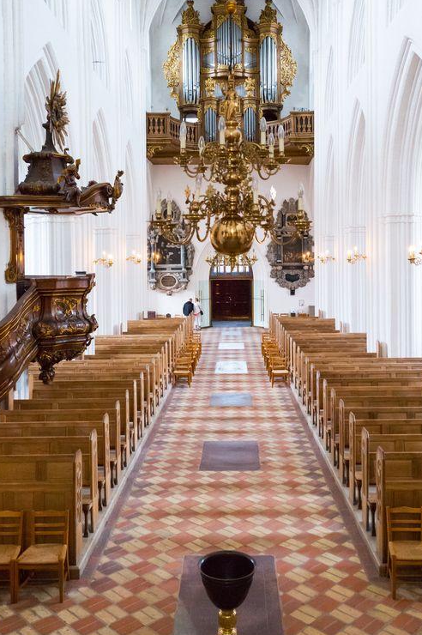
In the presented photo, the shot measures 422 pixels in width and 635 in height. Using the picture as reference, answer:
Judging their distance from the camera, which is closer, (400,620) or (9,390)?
(400,620)

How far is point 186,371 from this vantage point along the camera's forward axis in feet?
51.4

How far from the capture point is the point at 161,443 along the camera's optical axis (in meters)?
10.2

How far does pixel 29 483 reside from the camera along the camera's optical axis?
5.62 metres

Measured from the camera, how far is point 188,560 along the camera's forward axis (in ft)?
19.5

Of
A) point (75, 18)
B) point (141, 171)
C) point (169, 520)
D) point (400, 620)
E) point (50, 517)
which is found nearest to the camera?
point (400, 620)

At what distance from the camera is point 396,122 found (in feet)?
45.8

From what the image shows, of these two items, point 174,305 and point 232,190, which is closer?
point 232,190

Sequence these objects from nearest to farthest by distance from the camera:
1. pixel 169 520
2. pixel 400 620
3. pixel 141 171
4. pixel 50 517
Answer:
1. pixel 400 620
2. pixel 50 517
3. pixel 169 520
4. pixel 141 171

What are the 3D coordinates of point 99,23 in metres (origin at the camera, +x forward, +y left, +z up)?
(18.22, 3.43, 9.08)

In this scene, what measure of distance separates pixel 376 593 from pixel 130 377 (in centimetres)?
618

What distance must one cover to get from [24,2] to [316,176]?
17.1 m

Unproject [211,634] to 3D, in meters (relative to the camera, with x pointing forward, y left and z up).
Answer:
(4.69, -0.01, -2.48)

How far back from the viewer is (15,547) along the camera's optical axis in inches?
212

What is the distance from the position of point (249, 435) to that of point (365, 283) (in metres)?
7.93

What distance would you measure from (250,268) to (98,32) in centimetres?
1600

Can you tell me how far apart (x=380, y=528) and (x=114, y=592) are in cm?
252

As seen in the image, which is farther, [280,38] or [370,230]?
[280,38]

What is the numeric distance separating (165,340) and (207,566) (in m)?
11.8

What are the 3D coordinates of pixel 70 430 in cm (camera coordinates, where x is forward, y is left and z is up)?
(711, 166, -133)

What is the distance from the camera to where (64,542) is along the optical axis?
557 cm

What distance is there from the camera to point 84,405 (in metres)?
8.58

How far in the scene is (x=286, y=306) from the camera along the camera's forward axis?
29.7 metres
